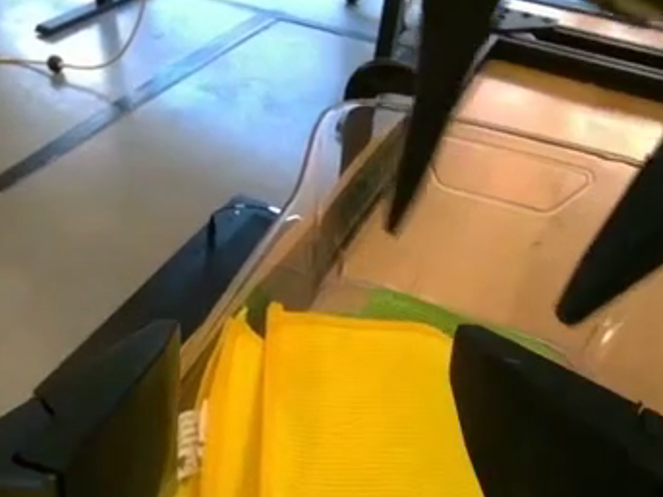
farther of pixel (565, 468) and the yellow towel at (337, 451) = The yellow towel at (337, 451).
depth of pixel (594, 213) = 43.7 centimeters.
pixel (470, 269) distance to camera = 38.3 centimeters.
